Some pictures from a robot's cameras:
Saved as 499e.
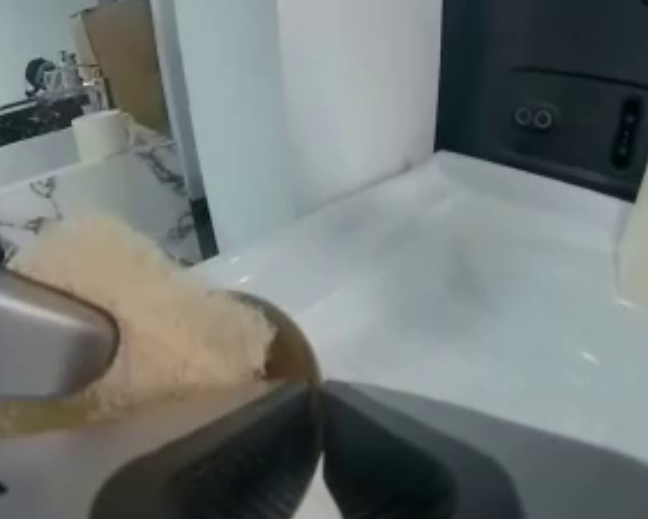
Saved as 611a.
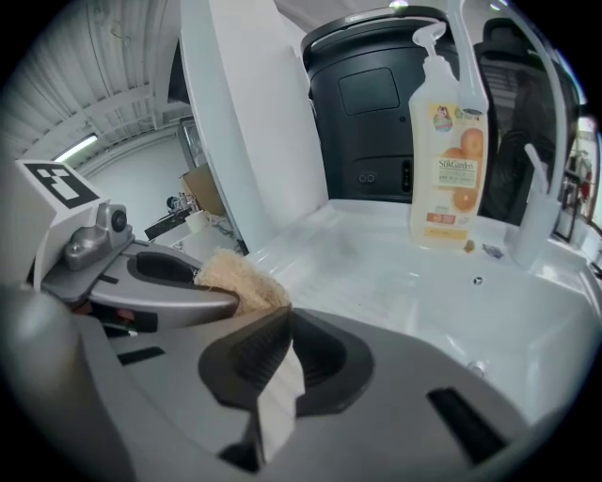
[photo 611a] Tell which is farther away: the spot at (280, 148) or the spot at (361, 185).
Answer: The spot at (361, 185) is further away.
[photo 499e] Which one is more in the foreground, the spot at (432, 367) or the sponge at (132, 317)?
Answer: The sponge at (132, 317) is in front.
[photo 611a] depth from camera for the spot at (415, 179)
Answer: The depth is 0.172 m.
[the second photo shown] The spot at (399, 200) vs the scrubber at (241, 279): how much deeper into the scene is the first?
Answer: Estimated 0.247 m.
